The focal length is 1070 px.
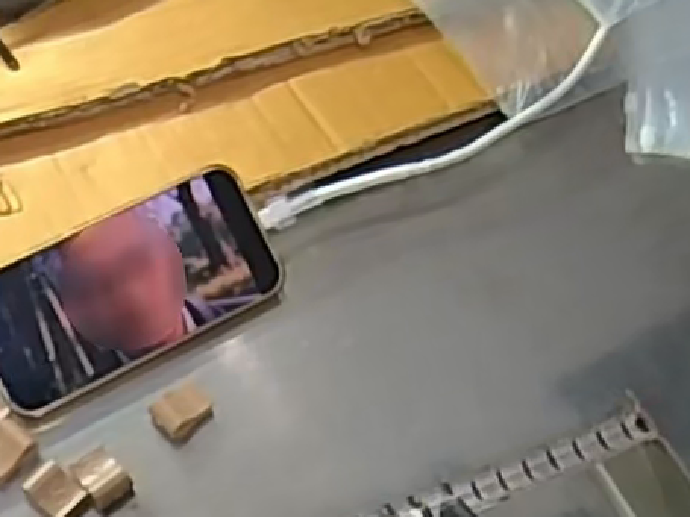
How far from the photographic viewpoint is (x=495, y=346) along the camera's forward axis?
1.831 ft

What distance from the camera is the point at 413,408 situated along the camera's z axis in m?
0.539

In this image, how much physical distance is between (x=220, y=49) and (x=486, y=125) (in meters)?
0.160

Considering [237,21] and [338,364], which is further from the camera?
[237,21]

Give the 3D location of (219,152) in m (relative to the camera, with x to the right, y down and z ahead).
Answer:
(-0.070, -0.058, 0.592)

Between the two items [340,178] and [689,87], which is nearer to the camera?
[340,178]

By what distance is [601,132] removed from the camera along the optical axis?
65.7 centimetres

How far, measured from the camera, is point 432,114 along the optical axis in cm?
63.2

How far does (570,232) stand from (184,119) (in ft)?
0.733

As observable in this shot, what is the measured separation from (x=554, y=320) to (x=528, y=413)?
0.176ft

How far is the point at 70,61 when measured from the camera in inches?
23.97

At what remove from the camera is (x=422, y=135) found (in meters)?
0.625

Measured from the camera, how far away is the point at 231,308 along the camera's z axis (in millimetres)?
557

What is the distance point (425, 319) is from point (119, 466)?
0.178 meters

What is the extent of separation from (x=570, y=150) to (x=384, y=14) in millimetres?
137

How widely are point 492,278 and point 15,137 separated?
0.889 ft

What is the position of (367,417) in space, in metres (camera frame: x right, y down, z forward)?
(0.011, 0.080, 0.536)

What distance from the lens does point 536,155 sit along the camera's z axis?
2.098 ft

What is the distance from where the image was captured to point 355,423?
0.535m

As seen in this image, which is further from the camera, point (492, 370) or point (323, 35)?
point (323, 35)

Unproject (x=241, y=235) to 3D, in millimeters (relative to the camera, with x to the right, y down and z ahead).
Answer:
(-55, -12, 562)
